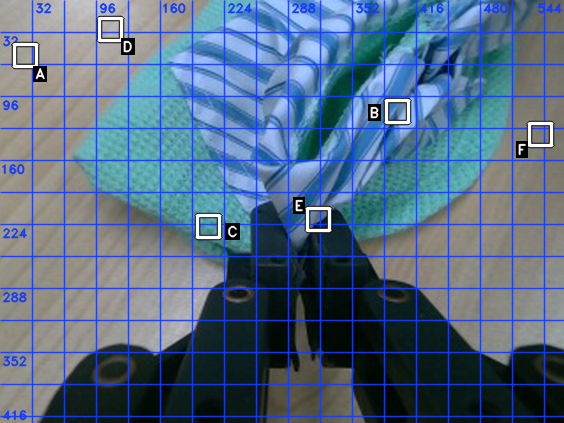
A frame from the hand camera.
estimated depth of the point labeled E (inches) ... 3.6
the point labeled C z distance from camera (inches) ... 4.3
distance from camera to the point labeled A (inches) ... 6.0
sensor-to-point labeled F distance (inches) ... 5.9
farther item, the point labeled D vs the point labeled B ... point labeled D
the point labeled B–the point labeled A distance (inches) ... 6.0
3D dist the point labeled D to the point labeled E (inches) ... 5.2
